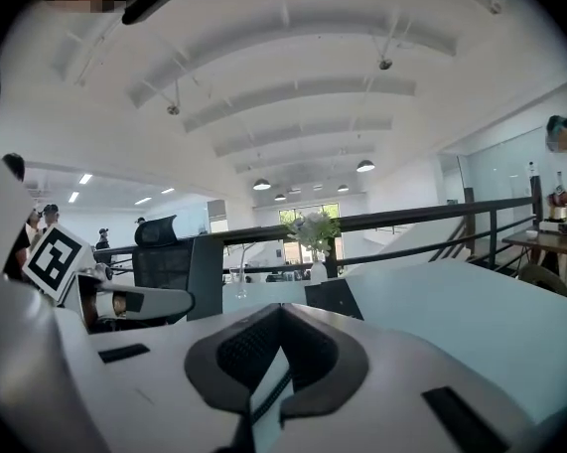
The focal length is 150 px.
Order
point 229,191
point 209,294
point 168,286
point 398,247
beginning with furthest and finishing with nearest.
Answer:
point 229,191, point 398,247, point 168,286, point 209,294

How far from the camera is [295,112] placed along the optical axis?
331.1 cm

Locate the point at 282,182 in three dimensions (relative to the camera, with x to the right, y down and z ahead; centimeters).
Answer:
(-4.7, -198.3, 655.8)

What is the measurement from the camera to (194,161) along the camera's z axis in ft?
12.683

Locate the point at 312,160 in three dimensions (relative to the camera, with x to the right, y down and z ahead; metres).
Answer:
(1.083, -2.501, 5.344)

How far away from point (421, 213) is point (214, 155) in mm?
5492

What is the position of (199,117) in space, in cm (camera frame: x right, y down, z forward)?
(-203.9, -262.8, 288.0)

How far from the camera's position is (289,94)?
2667 mm

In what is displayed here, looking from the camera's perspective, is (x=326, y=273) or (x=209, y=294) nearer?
(x=209, y=294)

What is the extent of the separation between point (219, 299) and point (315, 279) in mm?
391

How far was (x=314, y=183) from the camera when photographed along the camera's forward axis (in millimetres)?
6419

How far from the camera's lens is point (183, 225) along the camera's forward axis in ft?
18.814

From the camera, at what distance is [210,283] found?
0.595 ft

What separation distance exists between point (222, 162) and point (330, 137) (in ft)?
12.440

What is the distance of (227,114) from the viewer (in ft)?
9.768

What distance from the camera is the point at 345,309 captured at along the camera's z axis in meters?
0.310

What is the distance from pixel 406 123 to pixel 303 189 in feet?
15.283

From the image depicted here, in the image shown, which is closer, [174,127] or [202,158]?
[174,127]

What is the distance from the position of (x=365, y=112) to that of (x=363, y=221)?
14.206 feet

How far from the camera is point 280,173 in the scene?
6.213m

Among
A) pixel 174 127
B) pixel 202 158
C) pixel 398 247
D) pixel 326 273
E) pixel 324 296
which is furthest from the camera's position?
pixel 202 158

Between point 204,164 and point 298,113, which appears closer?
point 298,113

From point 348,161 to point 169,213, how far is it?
26.534ft
